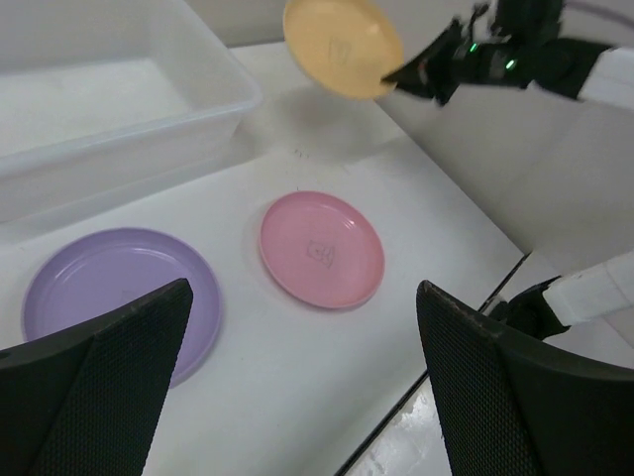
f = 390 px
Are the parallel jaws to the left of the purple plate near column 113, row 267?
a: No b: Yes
a
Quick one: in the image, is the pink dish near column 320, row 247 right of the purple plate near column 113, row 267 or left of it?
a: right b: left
a
